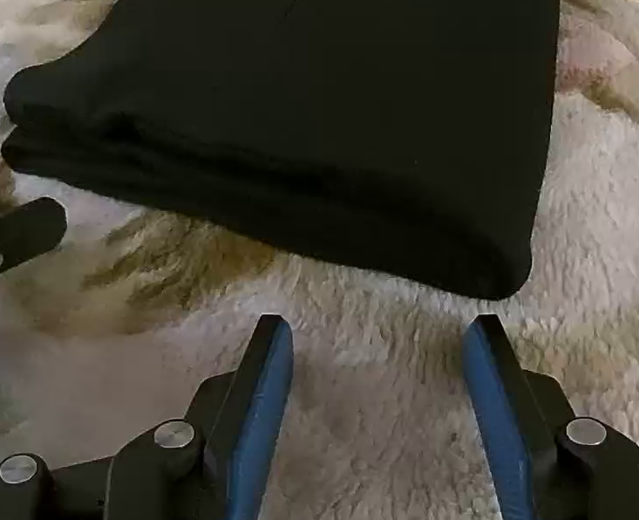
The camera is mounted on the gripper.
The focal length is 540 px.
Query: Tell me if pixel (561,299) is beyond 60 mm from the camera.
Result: yes
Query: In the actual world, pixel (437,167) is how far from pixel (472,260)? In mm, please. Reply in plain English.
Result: I'd say 23 mm.
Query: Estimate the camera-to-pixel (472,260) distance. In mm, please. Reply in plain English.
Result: Approximately 119 mm.
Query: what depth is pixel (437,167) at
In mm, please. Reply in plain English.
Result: About 119 mm.
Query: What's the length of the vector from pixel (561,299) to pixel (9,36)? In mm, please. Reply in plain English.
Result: approx 336 mm
